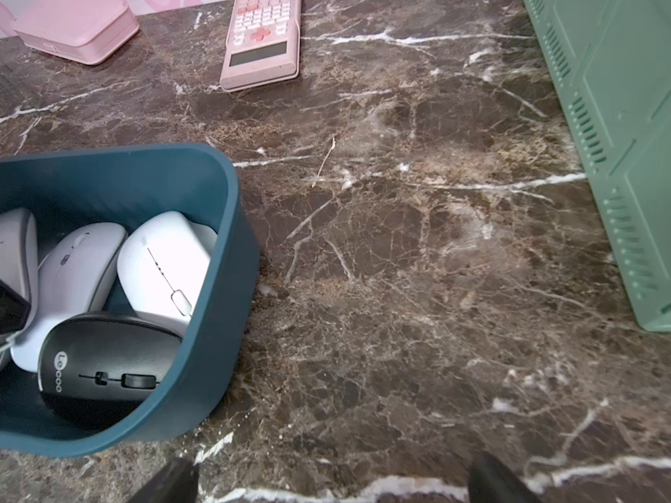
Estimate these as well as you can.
In the gripper's forward direction, the gap from the tips to the white mouse at (x=77, y=266) measures 14.7 centimeters.
The left/right gap between the gripper fingers and the white mouse at (x=77, y=266) measures 17.7 centimeters to the left.
The range from the camera to the black mouse at (x=106, y=355) is 17.3 centimeters.
The sideways correction needed to align the end effector with the black mouse at (x=106, y=355) is 11.9 centimeters to the left.
